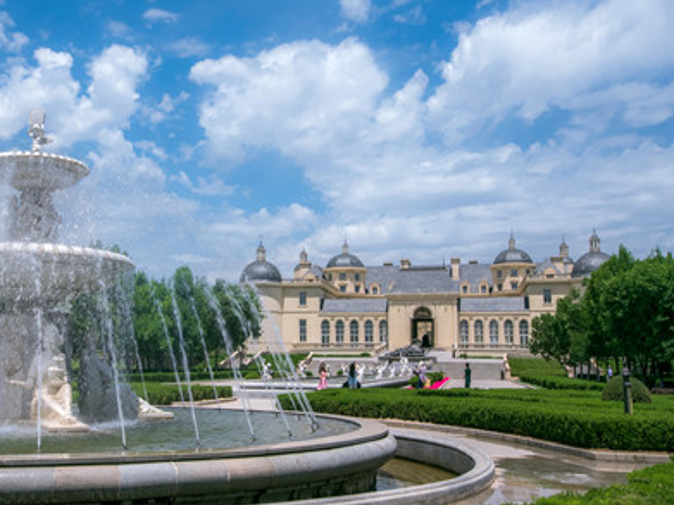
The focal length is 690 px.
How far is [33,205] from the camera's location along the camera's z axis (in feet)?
41.4

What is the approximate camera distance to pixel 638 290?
111 ft

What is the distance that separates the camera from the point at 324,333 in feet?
261

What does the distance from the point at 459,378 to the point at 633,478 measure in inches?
1652

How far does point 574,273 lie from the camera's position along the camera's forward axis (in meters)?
79.6

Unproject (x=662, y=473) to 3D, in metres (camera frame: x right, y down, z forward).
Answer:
(3.77, 2.56, 8.06)

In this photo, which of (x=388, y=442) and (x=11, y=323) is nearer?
(x=388, y=442)

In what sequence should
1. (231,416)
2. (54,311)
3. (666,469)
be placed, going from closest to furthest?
(666,469)
(54,311)
(231,416)

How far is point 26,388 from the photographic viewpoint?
11.3 m

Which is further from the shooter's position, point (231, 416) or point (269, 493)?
point (231, 416)

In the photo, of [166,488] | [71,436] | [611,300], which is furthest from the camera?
[611,300]

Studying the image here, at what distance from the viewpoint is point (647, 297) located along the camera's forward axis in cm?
3361

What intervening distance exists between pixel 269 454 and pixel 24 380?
6.00 meters

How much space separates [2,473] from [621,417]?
1049cm

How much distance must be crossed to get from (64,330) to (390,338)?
6550 centimetres

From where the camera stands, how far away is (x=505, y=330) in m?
76.2

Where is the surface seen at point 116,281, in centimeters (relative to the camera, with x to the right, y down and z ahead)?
(-402, 54, 1239)

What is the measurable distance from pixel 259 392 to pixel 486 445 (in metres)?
18.3

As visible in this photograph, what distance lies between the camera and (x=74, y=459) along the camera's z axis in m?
6.69

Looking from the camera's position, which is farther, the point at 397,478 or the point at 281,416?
the point at 281,416

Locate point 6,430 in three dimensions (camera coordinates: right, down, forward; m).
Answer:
(-5.23, 2.81, 10.71)

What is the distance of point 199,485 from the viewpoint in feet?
22.5

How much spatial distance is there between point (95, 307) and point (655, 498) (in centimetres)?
1281
